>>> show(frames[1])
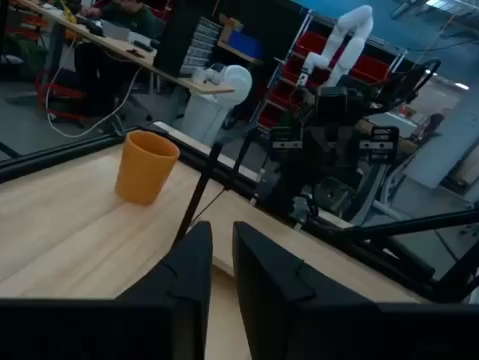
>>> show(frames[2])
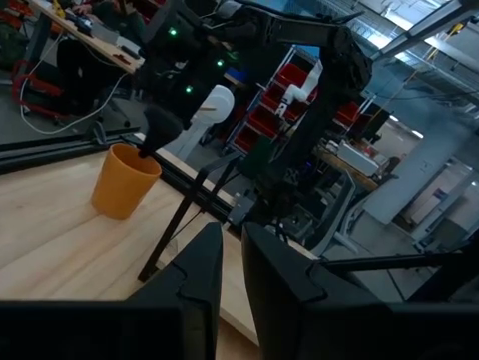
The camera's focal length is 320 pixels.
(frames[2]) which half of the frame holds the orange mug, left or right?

left

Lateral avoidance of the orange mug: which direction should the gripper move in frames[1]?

right

